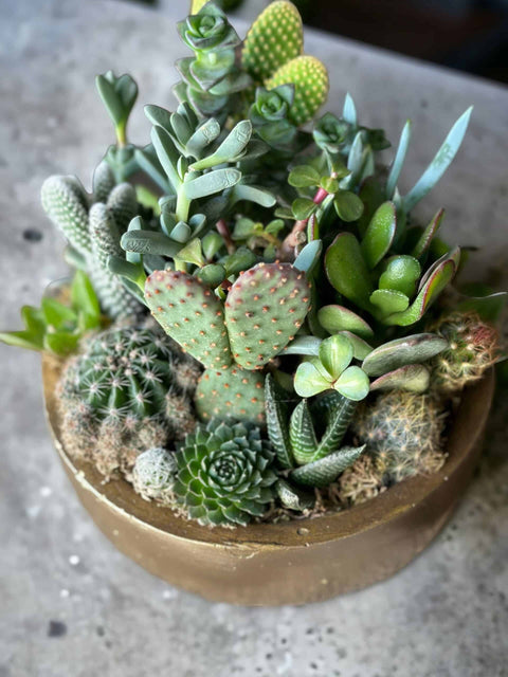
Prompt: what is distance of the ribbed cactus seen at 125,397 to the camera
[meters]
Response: Roughly 0.632 meters.

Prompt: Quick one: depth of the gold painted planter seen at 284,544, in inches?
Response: Roughly 23.9 inches.

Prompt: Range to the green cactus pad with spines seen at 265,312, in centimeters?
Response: Roughly 55.3 centimeters.

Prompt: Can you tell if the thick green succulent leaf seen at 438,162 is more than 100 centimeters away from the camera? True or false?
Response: False.

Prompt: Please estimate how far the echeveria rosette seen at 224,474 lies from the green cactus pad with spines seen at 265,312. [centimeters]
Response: Roughly 9.9 centimeters.

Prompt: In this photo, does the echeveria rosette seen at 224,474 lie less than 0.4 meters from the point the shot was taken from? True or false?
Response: False.

